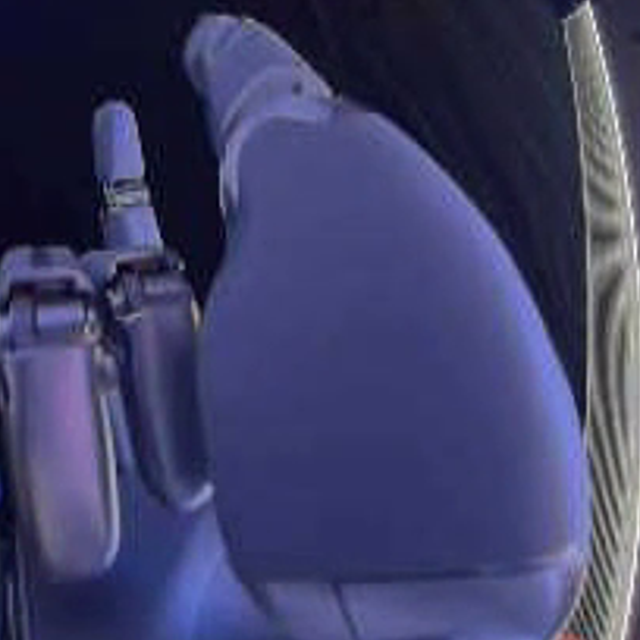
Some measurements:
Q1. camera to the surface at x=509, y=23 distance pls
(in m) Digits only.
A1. 1.52

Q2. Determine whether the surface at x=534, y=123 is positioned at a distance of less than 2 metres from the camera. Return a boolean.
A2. True

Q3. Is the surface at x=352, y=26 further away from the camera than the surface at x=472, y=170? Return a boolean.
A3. False

